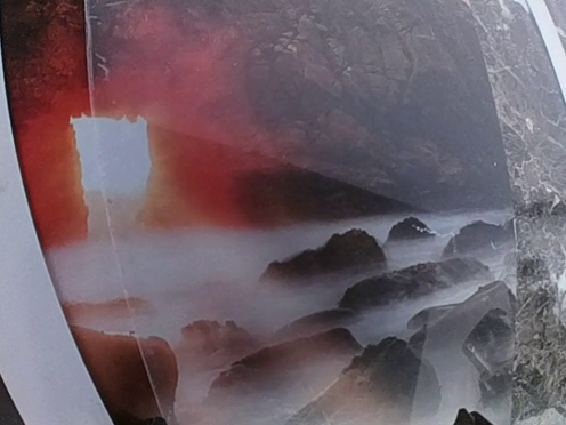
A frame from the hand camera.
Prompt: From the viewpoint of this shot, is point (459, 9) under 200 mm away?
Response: Yes.

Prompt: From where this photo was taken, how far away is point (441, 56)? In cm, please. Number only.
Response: 14.1

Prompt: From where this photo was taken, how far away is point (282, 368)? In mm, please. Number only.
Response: 107

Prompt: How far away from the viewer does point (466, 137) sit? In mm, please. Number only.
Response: 141

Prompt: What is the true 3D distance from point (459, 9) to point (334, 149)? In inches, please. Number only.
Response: 4.0

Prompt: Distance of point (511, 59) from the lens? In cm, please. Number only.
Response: 16.5

